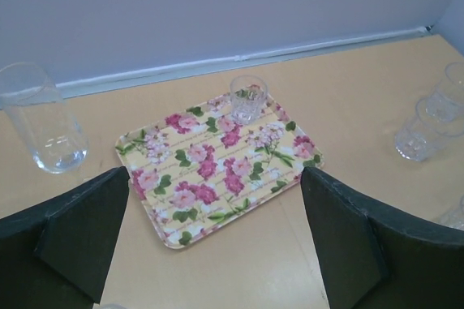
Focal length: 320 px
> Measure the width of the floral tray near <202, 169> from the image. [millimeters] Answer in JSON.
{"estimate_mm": 297}
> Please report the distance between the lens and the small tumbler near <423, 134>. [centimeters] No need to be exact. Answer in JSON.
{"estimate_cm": 60}
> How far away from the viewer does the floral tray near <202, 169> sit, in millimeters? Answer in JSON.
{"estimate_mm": 511}
